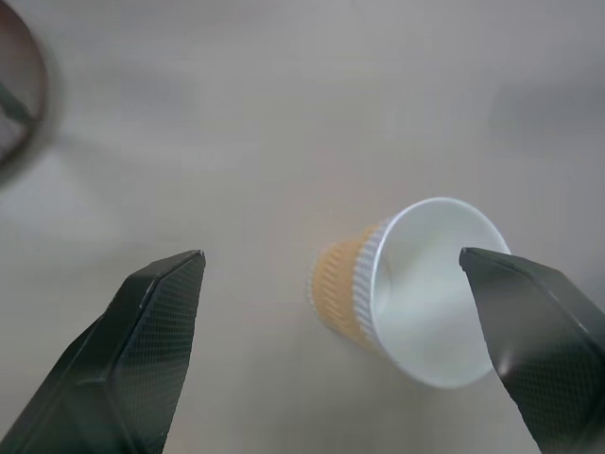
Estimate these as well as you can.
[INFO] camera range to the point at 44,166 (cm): 18.1
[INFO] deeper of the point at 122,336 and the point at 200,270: point at 200,270
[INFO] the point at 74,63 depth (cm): 18.9
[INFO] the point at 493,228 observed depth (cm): 15.2
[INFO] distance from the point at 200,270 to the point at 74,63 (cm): 15.8
